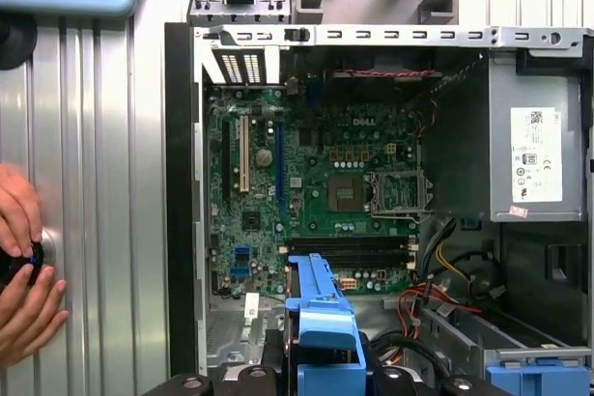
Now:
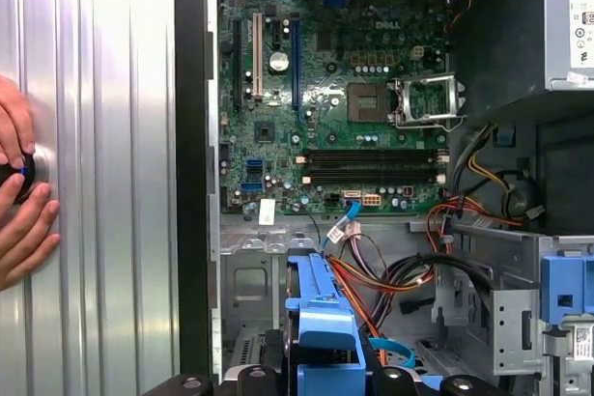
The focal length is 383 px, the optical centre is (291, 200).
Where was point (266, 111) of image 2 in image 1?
[252, 202]
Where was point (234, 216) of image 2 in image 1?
[223, 297]
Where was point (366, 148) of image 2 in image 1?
[344, 235]
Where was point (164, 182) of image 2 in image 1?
[160, 263]
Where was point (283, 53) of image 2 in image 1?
[268, 150]
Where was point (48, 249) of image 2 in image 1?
[57, 325]
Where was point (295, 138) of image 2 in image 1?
[278, 226]
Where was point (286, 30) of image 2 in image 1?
[270, 130]
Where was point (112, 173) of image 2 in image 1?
[113, 255]
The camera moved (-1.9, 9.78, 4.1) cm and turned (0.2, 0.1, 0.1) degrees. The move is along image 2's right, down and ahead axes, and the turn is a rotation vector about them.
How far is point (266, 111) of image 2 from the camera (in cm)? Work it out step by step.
Match in image 1: (252, 202)
Lens distortion: small
Corrected for the turn = (252, 202) rotated by (-0.2, -0.1, -0.1) degrees = (251, 203)
Disparity in y = 203 − 111 = 92 px
Pixels from centre = 203 − 200 = 3 px
Depth = (focal length × move down − pixels from centre × move ahead) ÷ disparity = (383 × 9.78 − 3 × 4.1) ÷ 92 = (3745.74 − 12.3) ÷ 92 = 3733.44 ÷ 92 = 40.6 cm
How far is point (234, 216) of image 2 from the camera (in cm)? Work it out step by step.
Match in image 1: (223, 297)
Lens distortion: small
Corrected for the turn = (223, 297) rotated by (-0.2, -0.1, -0.1) degrees = (222, 299)
Disparity in y = 299 − 216 = 83 px
Pixels from centre = 299 − 200 = 99 px
Depth = (focal length × move down − pixels from centre × move ahead) ÷ disparity = (383 × 9.78 − 99 × 4.1) ÷ 83 = (3745.74 − 405.9) ÷ 83 = 3339.84 ÷ 83 = 40.2 cm
